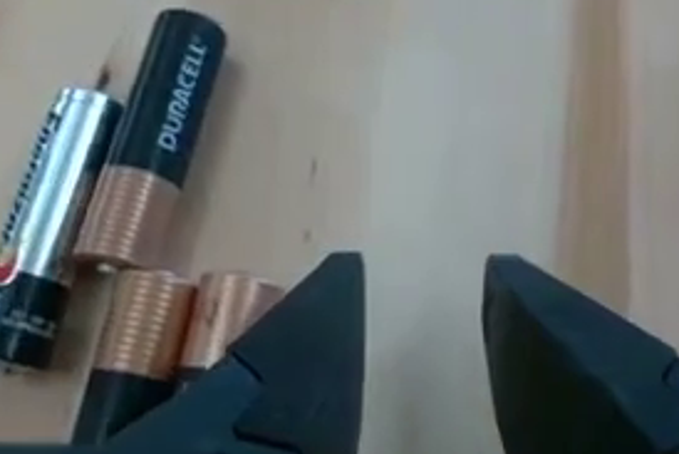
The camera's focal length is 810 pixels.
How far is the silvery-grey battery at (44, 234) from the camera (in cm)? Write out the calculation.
True size ≈ 4.8 cm
Endpoints: (0, 368), (92, 92)
Apparent size = sqrt((92 - 0)^2 + (368 - 92)^2) = 291 px
Distance = focal length * true size / apparent size = 810 * 4.8 / 291 = 13.4 cm
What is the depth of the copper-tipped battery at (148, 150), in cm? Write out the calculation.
True size ≈ 4.7 cm
Endpoints: (113, 267), (191, 13)
Apparent size = sqrt((191 - 113)^2 + (267 - 13)^2) = 266 px
Distance = focal length * true size / apparent size = 810 * 4.7 / 266 = 14.3 cm
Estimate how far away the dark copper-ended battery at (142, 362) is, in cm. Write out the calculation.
True size ≈ 1.2 cm
Endpoints: (97, 350), (171, 371)
Apparent size = sqrt((171 - 97)^2 + (371 - 350)^2) = 77 px
Distance = focal length * true size / apparent size = 810 * 1.2 / 77 = 12.6 cm
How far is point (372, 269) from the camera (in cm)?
13.1
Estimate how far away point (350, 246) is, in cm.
13.4
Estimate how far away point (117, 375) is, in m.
0.124
